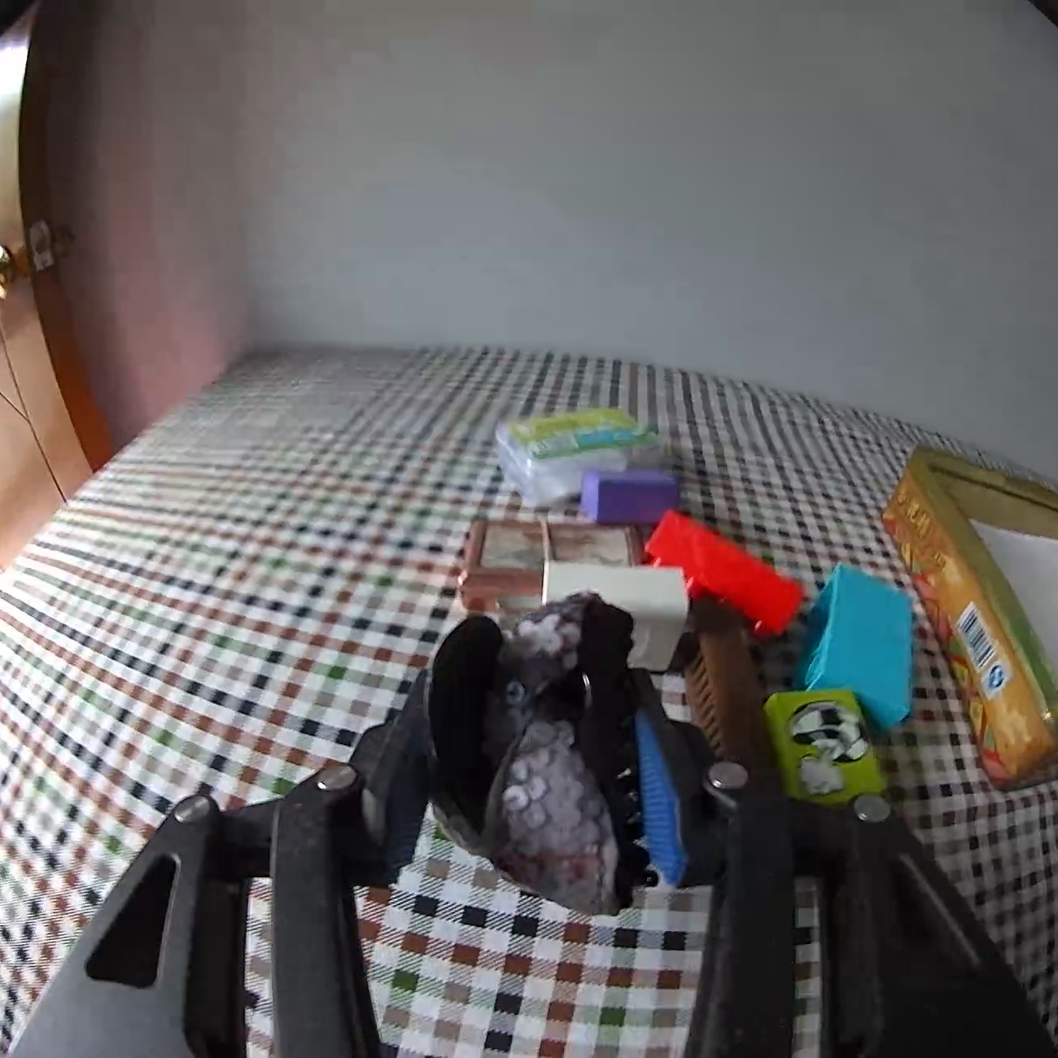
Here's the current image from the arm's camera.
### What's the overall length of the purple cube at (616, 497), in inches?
Somewhere around 1.7 inches.

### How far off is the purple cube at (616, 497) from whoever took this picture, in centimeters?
About 21.3 centimeters from the camera.

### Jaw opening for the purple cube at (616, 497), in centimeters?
That'd be about 2.3 centimeters.

